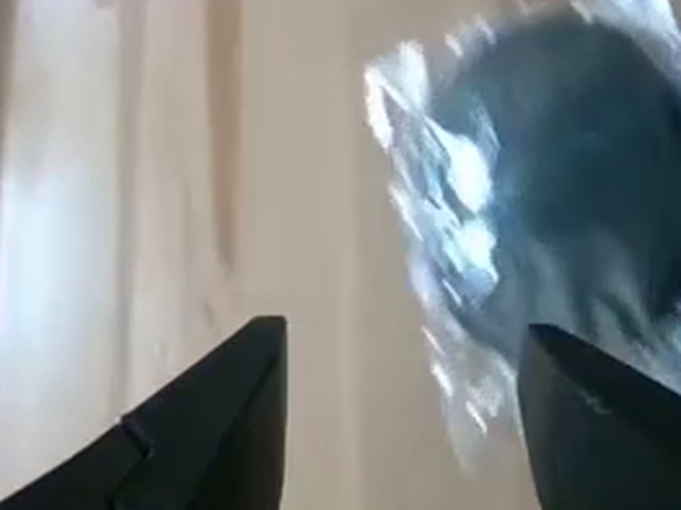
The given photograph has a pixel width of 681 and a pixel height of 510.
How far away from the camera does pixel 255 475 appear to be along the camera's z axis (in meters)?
0.083

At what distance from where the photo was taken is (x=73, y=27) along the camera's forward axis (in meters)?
0.348

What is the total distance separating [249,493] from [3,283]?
0.281m

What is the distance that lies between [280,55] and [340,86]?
29 millimetres

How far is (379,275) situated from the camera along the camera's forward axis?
0.861 ft

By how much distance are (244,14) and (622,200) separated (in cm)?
16.4

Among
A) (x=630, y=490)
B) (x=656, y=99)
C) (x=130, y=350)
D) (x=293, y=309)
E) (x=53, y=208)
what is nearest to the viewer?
(x=630, y=490)

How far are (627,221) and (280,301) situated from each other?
115 mm

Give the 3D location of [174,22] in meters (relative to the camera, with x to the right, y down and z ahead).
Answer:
(-0.065, -0.091, 0.324)

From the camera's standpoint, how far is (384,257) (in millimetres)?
263

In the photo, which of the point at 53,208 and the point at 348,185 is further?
the point at 53,208

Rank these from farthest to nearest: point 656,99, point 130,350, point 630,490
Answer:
point 130,350 > point 656,99 > point 630,490

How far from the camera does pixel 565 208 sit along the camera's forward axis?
0.221 meters

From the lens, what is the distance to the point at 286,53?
297 millimetres

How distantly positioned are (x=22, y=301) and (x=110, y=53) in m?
0.105

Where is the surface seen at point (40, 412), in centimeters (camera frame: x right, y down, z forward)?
(-11.2, 5.8, 31.1)

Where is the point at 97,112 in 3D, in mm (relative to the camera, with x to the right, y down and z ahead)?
(-97, -57, 331)

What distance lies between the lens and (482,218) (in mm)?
239

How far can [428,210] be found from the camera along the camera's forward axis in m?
0.255

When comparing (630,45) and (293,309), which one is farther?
(293,309)

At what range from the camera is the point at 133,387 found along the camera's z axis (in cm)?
29.5

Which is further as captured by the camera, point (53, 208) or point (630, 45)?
point (53, 208)

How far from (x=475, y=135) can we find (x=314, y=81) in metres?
0.071
